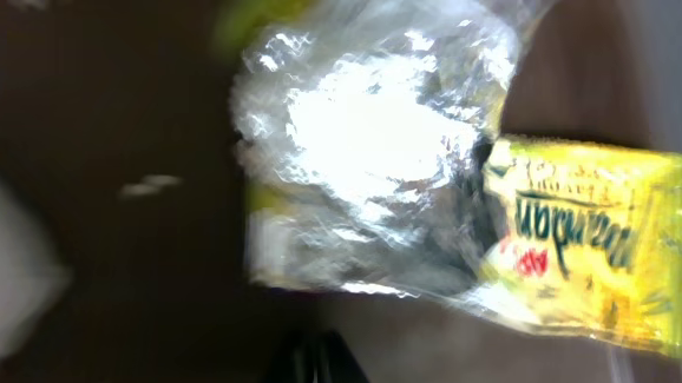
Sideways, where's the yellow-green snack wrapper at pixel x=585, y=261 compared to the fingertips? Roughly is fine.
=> right: 78 millimetres
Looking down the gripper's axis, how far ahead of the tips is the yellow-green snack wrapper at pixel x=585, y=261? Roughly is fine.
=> 19 millimetres
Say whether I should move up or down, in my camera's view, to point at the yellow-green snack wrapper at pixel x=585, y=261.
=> up
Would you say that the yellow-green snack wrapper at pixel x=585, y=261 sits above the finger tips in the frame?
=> yes
